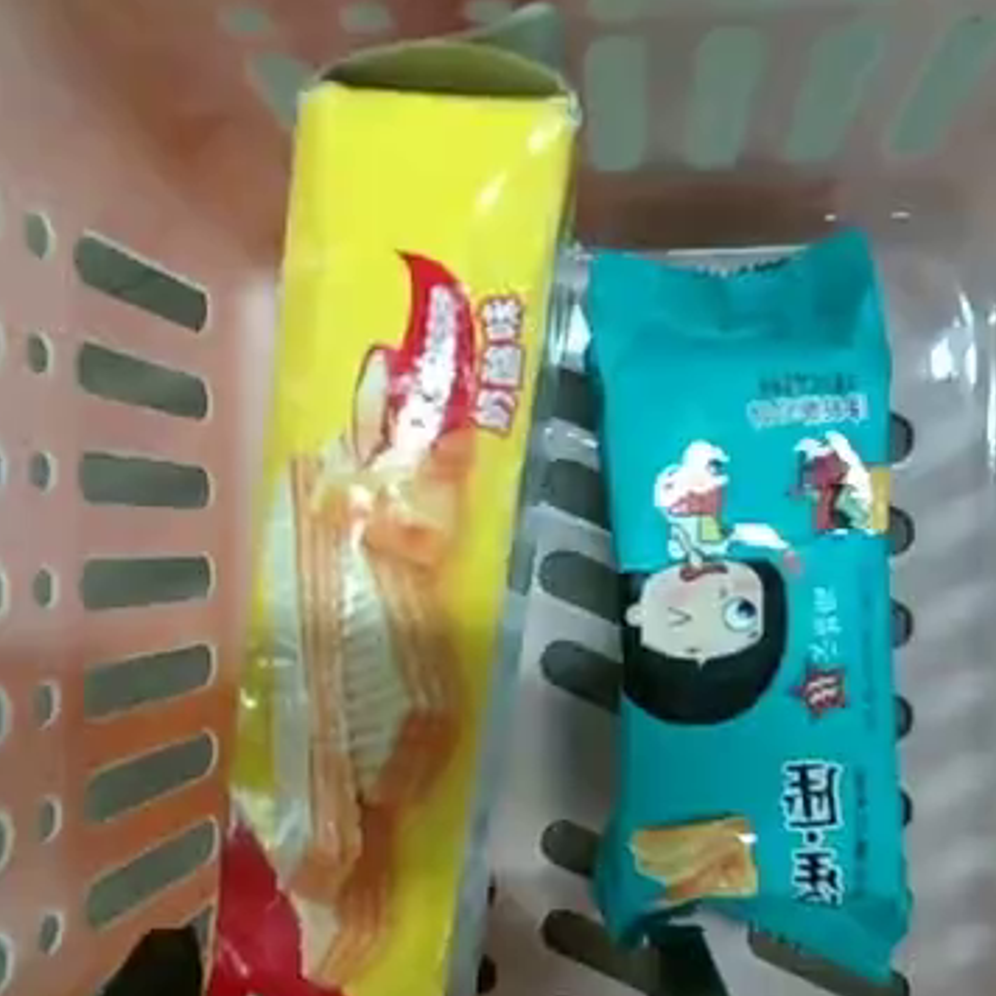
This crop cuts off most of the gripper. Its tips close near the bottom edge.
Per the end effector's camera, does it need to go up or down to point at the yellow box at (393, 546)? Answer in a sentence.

Move up in the image.

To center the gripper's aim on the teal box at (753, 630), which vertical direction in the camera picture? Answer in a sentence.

Go up.

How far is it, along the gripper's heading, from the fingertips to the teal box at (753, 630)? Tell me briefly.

Looks like 0.029 m.

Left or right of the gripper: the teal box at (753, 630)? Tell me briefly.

Right, I think.

